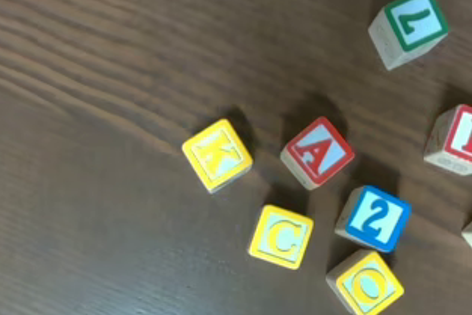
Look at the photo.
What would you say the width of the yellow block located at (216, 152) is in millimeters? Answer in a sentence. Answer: The yellow block located at (216, 152) is approximately 29 mm in width.
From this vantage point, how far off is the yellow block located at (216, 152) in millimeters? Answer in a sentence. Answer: The photo places the yellow block located at (216, 152) at a depth of 273 mm.
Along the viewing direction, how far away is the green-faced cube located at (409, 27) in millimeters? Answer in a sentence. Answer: The distance from the camera to the green-faced cube located at (409, 27) comes out to 276 mm.
